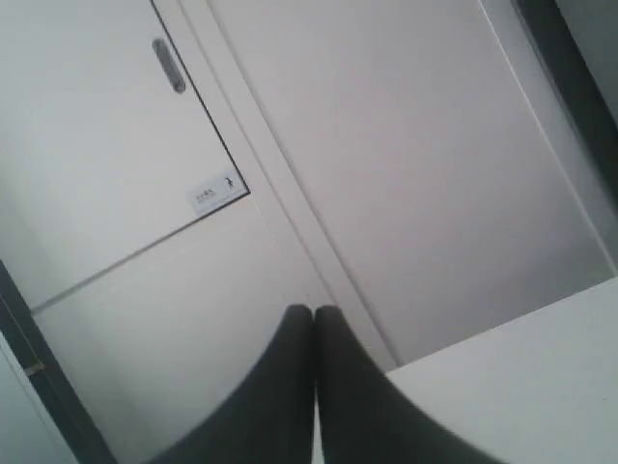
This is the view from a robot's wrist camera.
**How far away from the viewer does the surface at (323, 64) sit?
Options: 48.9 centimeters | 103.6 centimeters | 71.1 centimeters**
103.6 centimeters

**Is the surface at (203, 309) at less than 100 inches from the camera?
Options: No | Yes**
Yes

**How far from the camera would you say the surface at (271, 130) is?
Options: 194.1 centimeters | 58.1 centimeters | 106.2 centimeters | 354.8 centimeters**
106.2 centimeters

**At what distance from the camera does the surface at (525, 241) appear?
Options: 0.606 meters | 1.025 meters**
1.025 meters

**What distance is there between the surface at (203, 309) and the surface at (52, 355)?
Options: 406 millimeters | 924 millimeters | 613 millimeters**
406 millimeters

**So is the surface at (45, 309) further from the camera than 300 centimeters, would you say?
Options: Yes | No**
No

